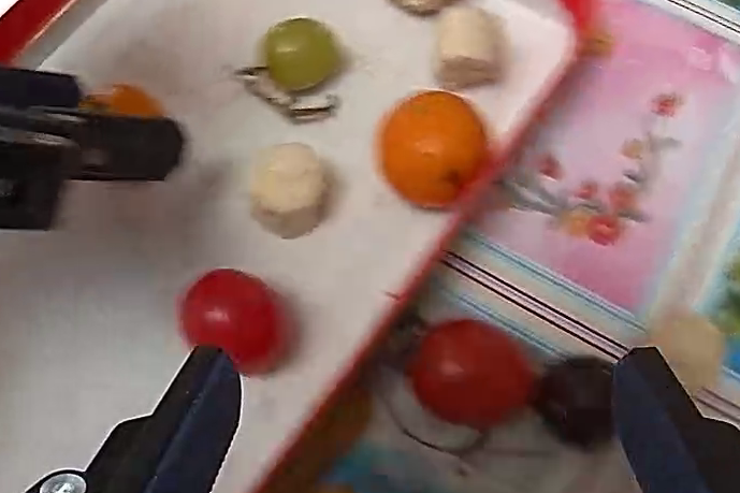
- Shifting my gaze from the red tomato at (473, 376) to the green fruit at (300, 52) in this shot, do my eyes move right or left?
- Left.
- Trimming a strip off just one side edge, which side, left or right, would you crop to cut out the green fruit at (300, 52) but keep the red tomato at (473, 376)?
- Left.
